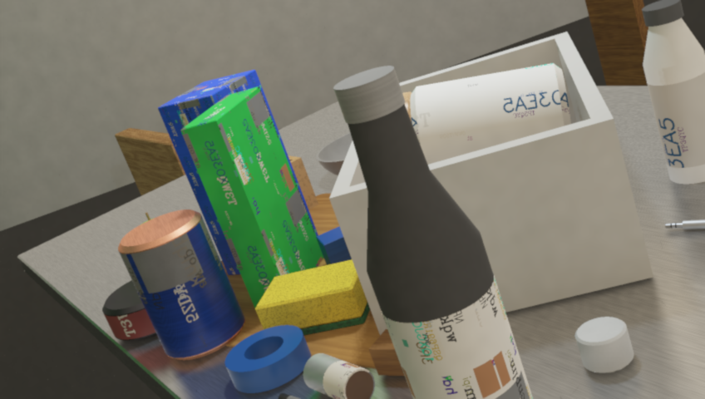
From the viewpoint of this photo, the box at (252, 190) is 760 mm away.
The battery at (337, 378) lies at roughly 595 mm from the camera.
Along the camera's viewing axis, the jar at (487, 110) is 728 mm out.
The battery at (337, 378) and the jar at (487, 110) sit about 263 mm from each other.
